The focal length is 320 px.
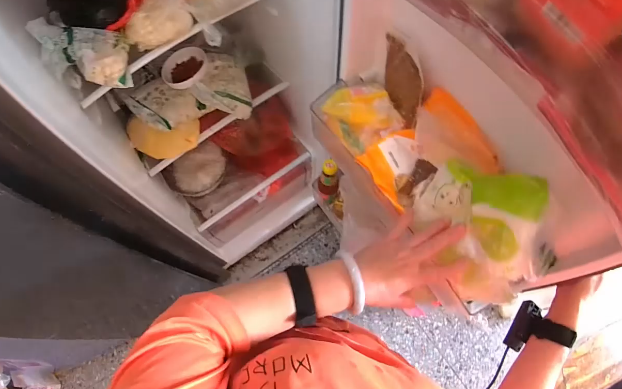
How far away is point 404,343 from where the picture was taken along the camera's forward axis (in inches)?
45.55

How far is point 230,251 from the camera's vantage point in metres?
1.173

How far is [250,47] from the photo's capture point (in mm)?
819

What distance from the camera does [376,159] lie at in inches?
17.96

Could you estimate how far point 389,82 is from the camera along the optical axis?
1.539 ft

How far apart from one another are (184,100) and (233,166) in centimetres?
31.3

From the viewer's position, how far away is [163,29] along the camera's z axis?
464mm

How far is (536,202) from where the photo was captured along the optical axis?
10.21 inches

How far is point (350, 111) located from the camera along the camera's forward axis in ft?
1.513

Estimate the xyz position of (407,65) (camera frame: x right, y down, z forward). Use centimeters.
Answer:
(14.0, -18.2, 41.0)

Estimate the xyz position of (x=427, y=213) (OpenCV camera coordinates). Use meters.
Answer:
(0.151, 0.024, 0.390)

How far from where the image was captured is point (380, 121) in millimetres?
457

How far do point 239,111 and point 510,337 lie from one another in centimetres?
73.1

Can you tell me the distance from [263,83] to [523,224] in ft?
2.365

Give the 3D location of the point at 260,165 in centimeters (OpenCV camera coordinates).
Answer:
(-16.4, -9.6, 101.7)
